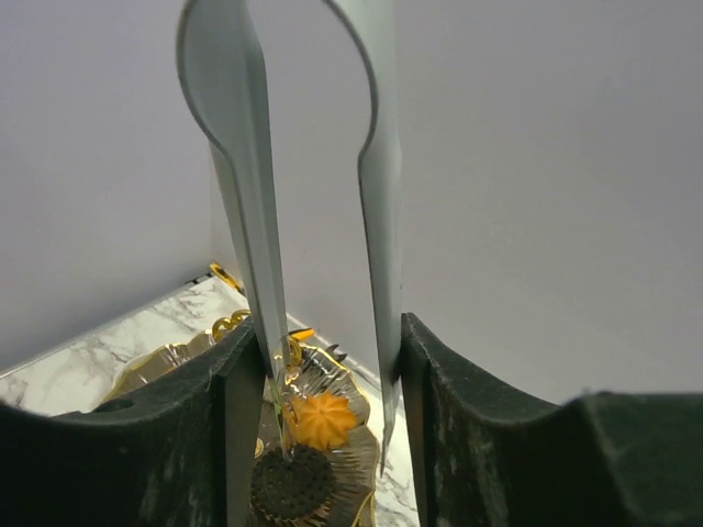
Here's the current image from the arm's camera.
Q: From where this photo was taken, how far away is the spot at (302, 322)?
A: 70.7 cm
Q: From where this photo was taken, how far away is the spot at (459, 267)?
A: 48.8 cm
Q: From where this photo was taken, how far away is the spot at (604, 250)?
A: 38.4 cm
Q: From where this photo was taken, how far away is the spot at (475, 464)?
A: 6.0 cm
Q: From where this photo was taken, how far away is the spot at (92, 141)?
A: 54.1 cm
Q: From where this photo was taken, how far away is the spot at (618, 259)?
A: 37.9 cm
